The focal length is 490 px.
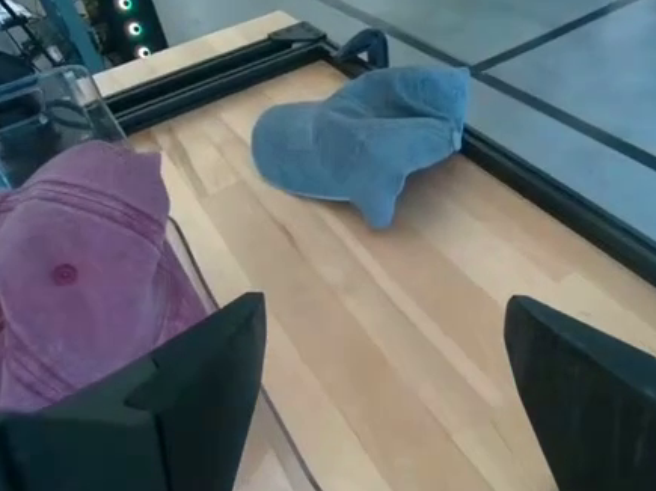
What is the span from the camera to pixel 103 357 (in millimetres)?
228

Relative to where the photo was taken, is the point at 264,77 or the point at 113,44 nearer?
the point at 264,77

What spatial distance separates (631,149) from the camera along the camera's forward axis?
5.630ft

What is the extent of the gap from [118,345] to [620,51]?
2.583 m

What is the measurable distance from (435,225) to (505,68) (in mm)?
2056

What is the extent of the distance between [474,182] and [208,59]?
39.7 centimetres

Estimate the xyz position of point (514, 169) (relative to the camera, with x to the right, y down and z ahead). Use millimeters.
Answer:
(166, -68, 430)

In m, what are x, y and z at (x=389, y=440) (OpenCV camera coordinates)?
(0.038, 0.119, 0.300)

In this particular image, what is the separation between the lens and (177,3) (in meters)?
3.148

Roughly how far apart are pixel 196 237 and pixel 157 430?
398 mm

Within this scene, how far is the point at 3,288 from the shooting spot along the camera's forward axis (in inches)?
8.40

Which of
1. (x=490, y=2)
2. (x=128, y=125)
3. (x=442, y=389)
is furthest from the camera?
(x=490, y=2)

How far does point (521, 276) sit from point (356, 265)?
0.418 feet

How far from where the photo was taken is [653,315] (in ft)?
1.097

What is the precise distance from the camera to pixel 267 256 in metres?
0.418

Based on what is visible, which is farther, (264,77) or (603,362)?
(264,77)

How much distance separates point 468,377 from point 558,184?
19.0cm

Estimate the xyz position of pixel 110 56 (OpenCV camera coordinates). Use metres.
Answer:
(-1.066, -0.932, 2.431)

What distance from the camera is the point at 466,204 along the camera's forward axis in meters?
0.431

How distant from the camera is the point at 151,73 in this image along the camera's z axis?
25.96 inches

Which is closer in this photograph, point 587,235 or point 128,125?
point 587,235

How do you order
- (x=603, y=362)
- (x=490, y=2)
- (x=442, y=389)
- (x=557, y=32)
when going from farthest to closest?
(x=490, y=2) > (x=557, y=32) > (x=442, y=389) > (x=603, y=362)

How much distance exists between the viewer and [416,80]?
456 millimetres
